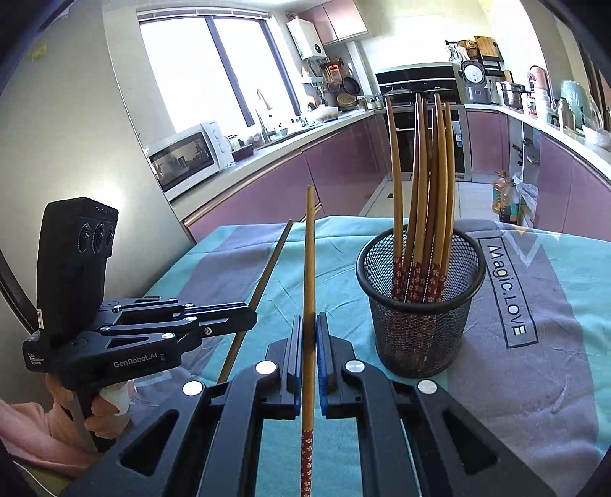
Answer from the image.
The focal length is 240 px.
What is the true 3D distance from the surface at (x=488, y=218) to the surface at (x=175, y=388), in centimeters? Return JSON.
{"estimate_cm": 186.7}
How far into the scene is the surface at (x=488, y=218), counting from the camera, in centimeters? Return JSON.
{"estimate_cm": 128.6}
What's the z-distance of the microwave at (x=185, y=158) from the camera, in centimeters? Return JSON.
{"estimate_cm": 76.2}
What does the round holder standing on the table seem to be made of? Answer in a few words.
Black metal mesh
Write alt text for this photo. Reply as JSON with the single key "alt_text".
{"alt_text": "A gripper holds a chopstick over a cloth-covered table in a kitchen, with more chopsticks in a black holder and a second hand-held gripper at the left."}
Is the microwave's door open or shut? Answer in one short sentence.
The microwave's door is shut.
